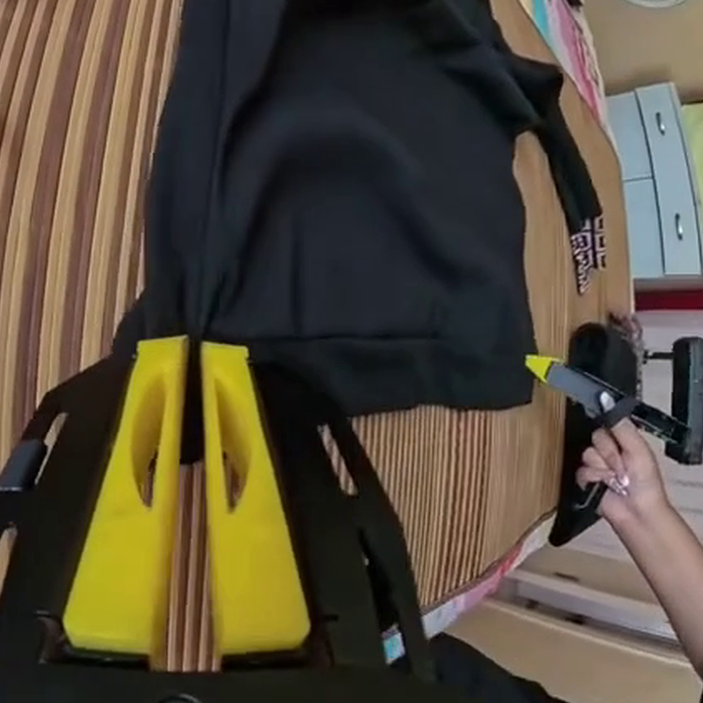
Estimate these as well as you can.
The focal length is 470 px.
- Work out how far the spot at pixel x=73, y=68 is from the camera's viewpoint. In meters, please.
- 0.142 meters.
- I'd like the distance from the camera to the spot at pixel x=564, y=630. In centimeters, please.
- 157.2 centimeters.
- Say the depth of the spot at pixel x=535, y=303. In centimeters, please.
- 56.3 centimeters.
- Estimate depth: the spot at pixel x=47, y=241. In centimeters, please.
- 13.8 centimeters.
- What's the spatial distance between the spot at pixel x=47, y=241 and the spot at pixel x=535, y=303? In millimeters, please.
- 539 millimeters.
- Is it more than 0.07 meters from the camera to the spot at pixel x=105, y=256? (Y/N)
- Y.
